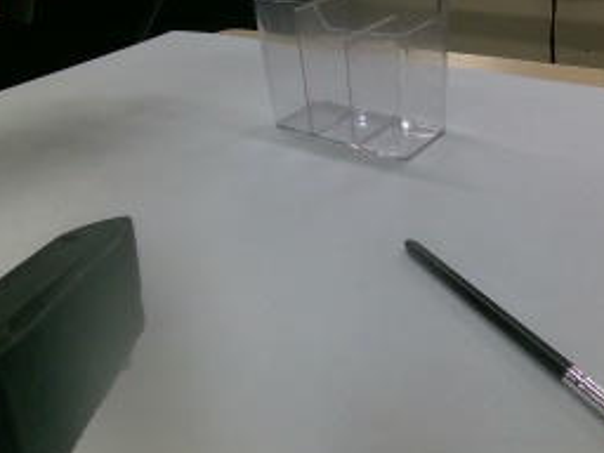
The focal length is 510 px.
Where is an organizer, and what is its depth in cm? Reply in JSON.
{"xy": [355, 36], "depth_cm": 31.9}
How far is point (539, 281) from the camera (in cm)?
23.8
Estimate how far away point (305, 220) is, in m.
0.301
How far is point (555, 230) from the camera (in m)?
0.270
